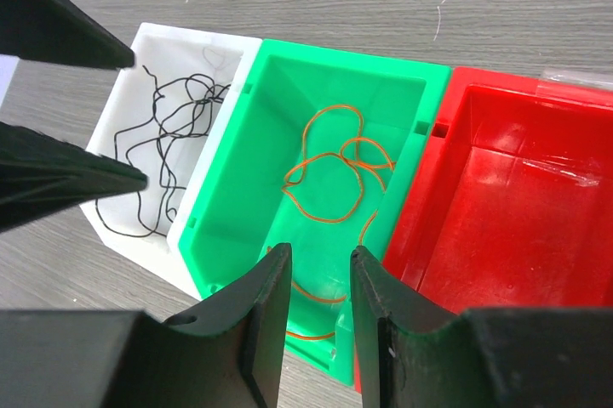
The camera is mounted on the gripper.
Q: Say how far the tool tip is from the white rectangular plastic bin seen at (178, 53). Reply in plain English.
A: Distance from the fingertips to the white rectangular plastic bin: 8.6 in.
